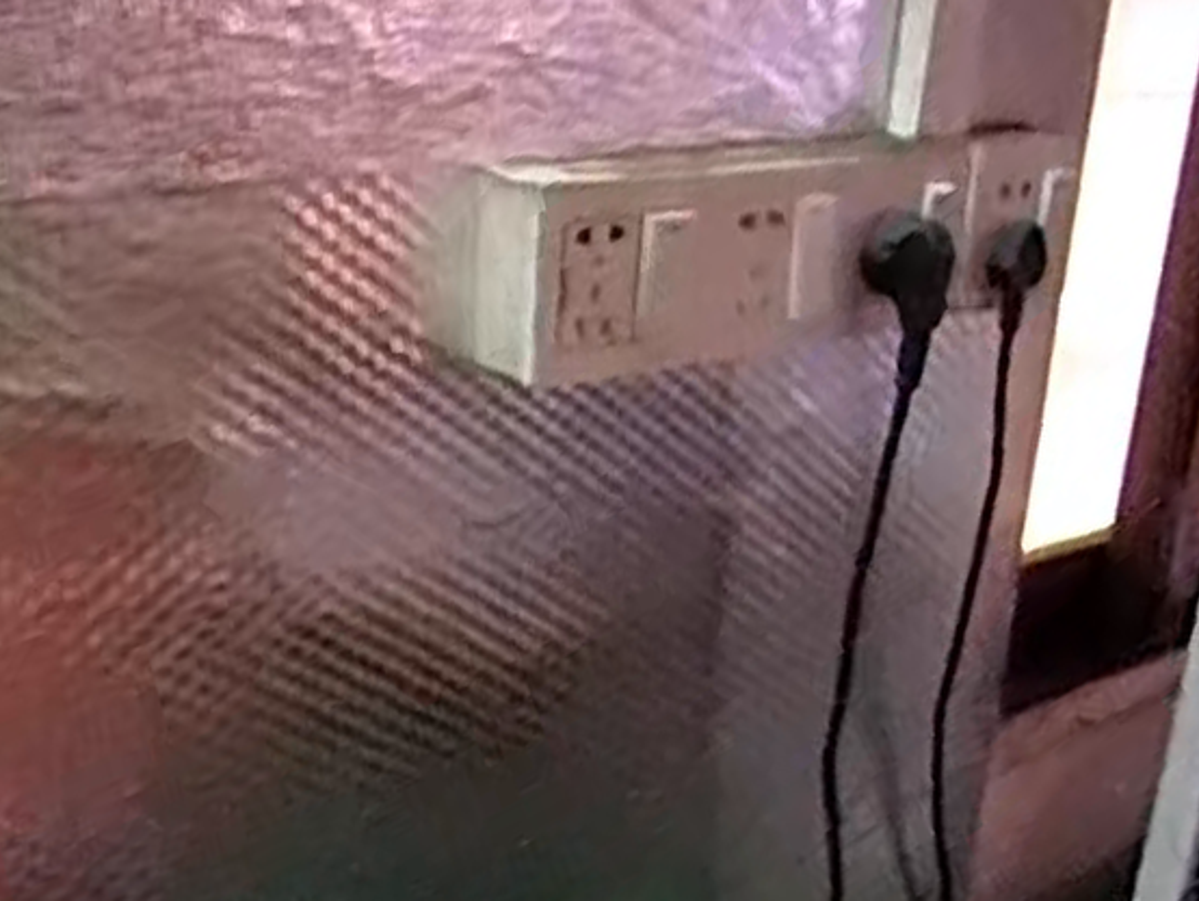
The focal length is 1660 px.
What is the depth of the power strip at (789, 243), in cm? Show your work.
Edge pixels: (425, 278), (1071, 227)
Real size ≈ 30.4 cm
Size in the image = √((1071 - 425)² + (278 - 227)²) = 648 px
Distance = focal length × real size / size in the image = 1660 × 30.4 / 648 = 77.9 cm
